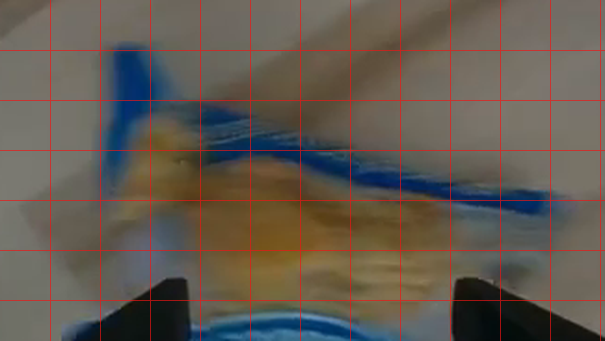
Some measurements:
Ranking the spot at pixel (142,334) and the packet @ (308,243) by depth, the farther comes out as the packet @ (308,243).
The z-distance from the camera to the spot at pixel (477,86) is 196 mm.
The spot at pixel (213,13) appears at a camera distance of 180 mm.
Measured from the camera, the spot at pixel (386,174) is 178 mm away.
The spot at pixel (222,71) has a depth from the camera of 186 mm.
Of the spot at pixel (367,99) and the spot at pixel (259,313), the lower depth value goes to the spot at pixel (259,313).
